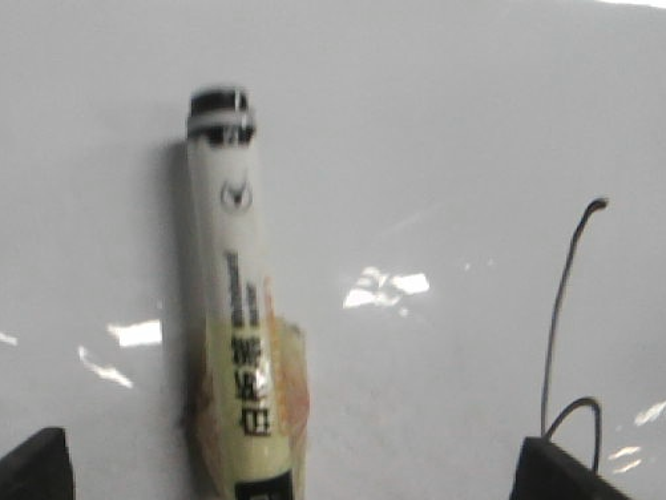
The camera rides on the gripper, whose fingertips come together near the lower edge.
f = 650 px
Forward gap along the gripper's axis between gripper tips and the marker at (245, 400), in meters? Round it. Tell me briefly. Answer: Roughly 0.02 m.
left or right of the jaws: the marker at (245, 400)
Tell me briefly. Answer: Left, no doubt.
